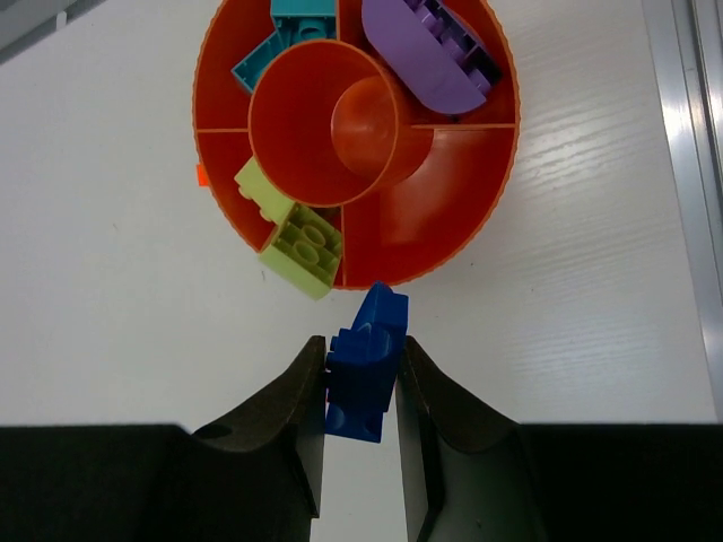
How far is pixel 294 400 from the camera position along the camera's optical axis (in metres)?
0.09

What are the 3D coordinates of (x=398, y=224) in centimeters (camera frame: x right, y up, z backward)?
(1.7, 3.1, -26.3)

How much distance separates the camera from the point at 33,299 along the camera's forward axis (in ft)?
1.34

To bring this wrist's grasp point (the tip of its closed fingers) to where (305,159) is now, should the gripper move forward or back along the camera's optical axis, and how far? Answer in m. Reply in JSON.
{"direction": "forward", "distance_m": 0.068}

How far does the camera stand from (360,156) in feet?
0.85

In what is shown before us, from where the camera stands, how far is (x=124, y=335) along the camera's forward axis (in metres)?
0.39

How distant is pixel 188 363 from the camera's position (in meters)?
0.38

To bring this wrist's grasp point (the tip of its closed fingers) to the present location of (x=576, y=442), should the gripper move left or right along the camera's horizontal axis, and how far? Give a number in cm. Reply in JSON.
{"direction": "right", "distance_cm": 1.8}

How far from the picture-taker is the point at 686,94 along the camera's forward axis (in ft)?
0.80

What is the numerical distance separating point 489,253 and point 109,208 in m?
0.30

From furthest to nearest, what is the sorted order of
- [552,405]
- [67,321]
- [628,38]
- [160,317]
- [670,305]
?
1. [67,321]
2. [160,317]
3. [552,405]
4. [670,305]
5. [628,38]

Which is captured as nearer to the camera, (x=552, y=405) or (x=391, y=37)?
(x=391, y=37)

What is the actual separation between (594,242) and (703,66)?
0.11 metres

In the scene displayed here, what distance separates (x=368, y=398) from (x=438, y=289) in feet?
0.59

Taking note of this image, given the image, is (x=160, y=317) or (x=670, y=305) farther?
(x=160, y=317)

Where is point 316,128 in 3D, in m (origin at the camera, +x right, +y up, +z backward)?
(-0.028, 0.080, -0.239)

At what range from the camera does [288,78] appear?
18.3 cm

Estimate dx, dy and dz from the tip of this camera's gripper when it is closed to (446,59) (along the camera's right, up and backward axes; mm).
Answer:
(32, 103, -17)

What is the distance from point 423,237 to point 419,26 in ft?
0.36

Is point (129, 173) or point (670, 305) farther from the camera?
point (129, 173)

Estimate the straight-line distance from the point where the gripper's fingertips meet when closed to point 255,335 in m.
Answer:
0.22

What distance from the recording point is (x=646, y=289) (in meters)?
0.27

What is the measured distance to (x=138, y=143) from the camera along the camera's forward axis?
1.077 ft

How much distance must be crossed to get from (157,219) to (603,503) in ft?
1.21

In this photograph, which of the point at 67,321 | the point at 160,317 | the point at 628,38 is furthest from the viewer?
the point at 67,321

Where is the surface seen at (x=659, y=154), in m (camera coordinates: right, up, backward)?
(0.160, 0.068, -0.243)

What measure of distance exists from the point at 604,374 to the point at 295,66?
26.0 cm
